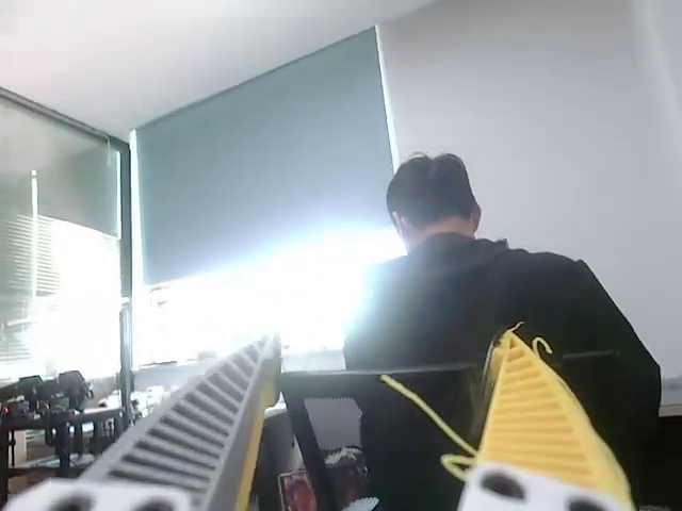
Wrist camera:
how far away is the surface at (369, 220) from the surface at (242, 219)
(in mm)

About 657 millimetres

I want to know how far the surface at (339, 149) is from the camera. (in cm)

About 211.6 centimetres

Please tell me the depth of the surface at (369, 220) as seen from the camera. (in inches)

About 80.2 inches

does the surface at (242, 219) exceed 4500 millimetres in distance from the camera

No

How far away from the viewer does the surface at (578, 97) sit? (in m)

About 1.639 metres

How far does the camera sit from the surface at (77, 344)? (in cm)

About 236.3 centimetres

